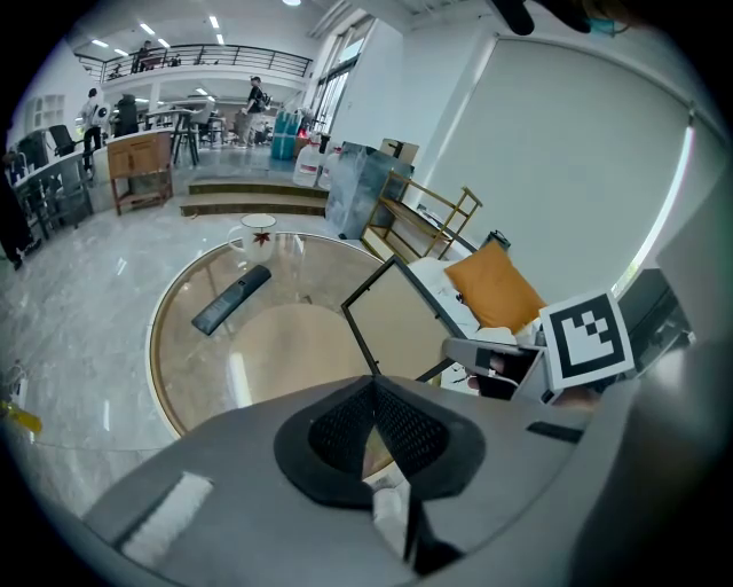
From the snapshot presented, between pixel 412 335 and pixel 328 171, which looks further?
pixel 328 171

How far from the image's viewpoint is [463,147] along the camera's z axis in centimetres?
115.2

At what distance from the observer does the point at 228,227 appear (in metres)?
1.114

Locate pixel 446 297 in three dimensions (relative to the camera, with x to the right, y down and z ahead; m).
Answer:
(0.441, 0.035, 0.942)

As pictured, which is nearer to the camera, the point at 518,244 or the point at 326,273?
the point at 326,273

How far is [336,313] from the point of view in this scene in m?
0.656

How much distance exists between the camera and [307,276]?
58.1cm

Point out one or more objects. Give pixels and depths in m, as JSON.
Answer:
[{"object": "white mug", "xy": [254, 233], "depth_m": 0.304}]

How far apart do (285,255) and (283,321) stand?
22.4 cm

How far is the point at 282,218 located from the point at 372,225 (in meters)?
0.861

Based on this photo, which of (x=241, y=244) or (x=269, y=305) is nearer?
(x=241, y=244)

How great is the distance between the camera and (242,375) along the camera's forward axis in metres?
0.390

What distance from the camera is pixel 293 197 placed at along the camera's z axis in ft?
5.500

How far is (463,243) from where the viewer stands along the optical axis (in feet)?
4.653

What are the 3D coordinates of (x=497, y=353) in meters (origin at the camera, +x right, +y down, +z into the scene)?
(0.125, 0.061, 0.141)

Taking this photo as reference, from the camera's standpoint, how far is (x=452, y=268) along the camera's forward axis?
1001mm

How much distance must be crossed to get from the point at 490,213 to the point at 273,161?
3.196 metres

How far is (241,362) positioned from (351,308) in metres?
0.377
